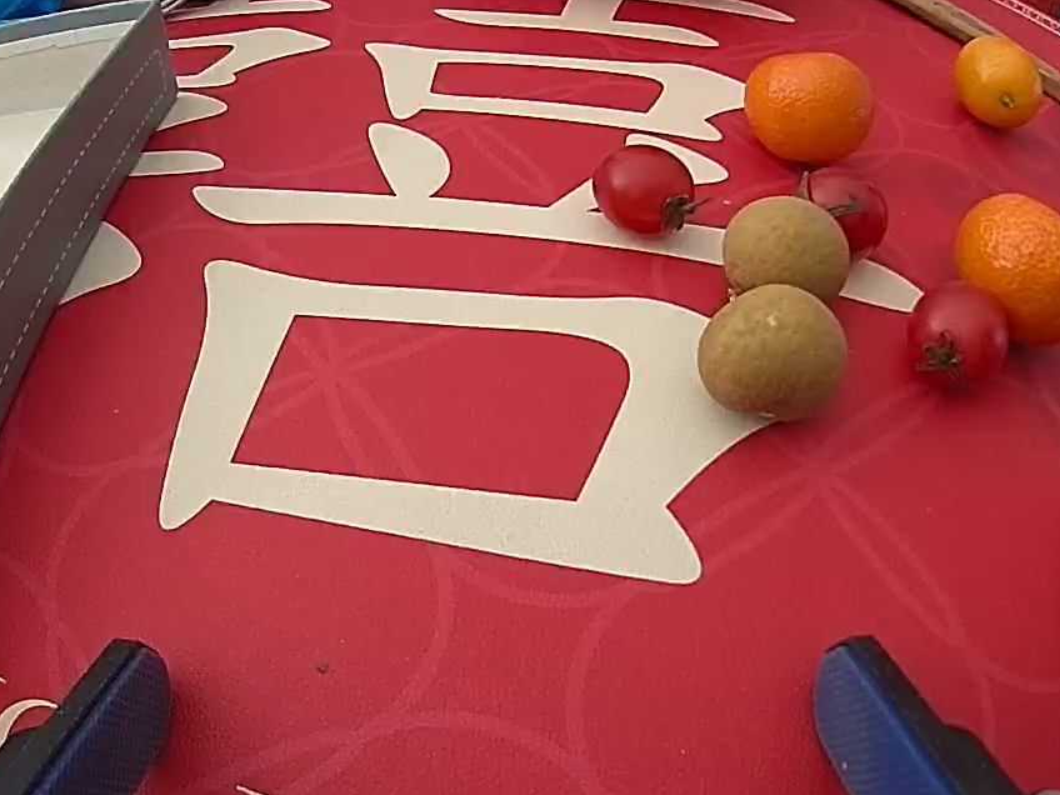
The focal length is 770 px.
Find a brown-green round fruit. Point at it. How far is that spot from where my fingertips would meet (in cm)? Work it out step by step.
Where the fingertips would meet: at (488, 631), depth ≈ 13.1 cm
Brown-green round fruit: at (769, 353), depth ≈ 12.7 cm
Forward = object depth - fingertip depth = 12.7 - 13.1 = -0.4 cm
Right of the fingertips ≈ 4.9 cm
Down from the fingertips ≈ -4.8 cm
Total distance = √(forward² + right² + down²) = √((-0.4)² + 4.9² + (-4.8)²) = 6.9 cm
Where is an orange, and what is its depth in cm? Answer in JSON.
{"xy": [1019, 251], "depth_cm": 13.4}
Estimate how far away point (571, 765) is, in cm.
10.6
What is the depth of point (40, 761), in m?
0.073
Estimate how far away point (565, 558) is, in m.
0.126
